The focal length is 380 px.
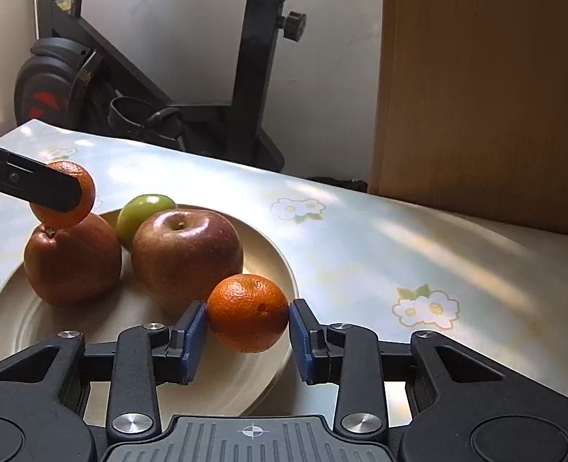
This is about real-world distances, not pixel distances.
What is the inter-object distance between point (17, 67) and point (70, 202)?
1261 millimetres

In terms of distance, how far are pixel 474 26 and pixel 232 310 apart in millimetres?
275

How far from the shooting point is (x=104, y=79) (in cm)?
80.1

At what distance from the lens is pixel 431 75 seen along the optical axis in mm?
287

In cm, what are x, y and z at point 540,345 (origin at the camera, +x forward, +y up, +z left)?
(20.6, -7.5, -16.9)

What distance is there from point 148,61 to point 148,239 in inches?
41.31

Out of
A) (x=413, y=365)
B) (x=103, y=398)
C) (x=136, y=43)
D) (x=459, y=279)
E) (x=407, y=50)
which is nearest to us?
(x=413, y=365)

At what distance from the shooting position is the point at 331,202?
0.334m

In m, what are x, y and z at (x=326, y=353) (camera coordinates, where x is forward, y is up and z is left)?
(0.099, -0.032, -0.012)

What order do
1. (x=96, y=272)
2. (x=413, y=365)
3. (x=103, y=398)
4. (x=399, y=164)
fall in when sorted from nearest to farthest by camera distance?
(x=413, y=365) → (x=103, y=398) → (x=96, y=272) → (x=399, y=164)

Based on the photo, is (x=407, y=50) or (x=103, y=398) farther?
(x=407, y=50)

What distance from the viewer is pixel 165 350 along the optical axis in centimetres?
9.6

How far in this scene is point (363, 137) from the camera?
99.0cm

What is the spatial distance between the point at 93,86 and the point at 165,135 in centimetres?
34.7

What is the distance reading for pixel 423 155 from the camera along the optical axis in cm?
33.3

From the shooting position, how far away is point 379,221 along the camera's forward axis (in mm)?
313

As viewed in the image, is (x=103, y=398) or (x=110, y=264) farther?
(x=110, y=264)

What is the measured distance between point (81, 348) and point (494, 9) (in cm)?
32.6

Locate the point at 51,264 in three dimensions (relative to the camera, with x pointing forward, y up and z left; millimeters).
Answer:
(202, -21, 137)

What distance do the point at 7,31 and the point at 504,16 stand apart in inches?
53.23

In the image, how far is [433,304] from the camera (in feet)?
0.795

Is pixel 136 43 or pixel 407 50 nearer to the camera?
pixel 407 50

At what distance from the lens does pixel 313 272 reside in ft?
0.881
